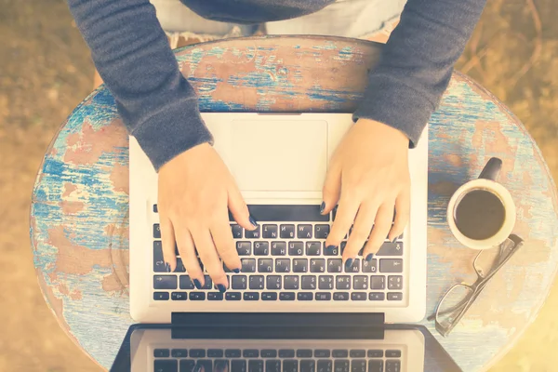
Query: Can u tell how long the eyeglasses located at (x=472, y=291) is
Measure in centimetres. Round it.
Result: 14 cm
Query: How big is the laptop located at (x=283, y=230) along its longest side, in centimetres? Round it.
Result: 32 cm
Query: The white coffee mug located at (x=482, y=210) — how wide is it in reality, in centimetres? Round it.
Result: 7 cm
Query: Tell me how long the laptop hinge located at (x=277, y=320) is, end to end. Measure in centimetres. Round it.
Result: 23 cm
Query: Please estimate how far the laptop located at (x=283, y=230) lies from the white coffee mug located at (x=482, y=210). Measure in centimetres. Round it.
Result: 21 cm
Query: Give an estimate of the overall length of the spacebar key located at (x=285, y=213). Measure in centimetres. Round it.
Result: 11 cm
Query: Whats the length of the laptop keyboard located at (x=290, y=264)
Measure in centimetres. Round it.
Result: 27 cm
